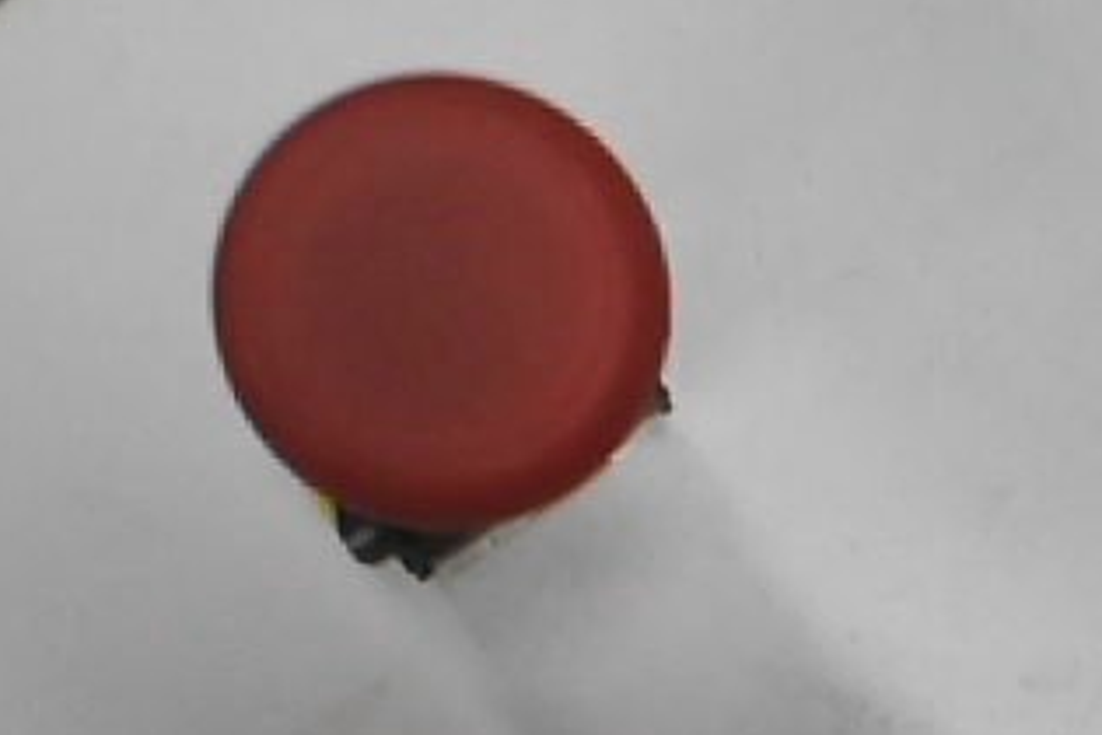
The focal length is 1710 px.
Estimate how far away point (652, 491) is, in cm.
22.0
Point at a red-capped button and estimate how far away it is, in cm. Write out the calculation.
Pixel: (442, 292)
Edges: (340, 96), (543, 503)
Size in the image = √((543 − 340)² + (503 − 96)²) = 455 px
Actual size ≈ 3.8 cm
Depth = focal length × actual size / size in the image = 1710 × 3.8 / 455 = 14.3 cm
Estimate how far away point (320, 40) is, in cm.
22.0
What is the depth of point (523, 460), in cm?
14.5
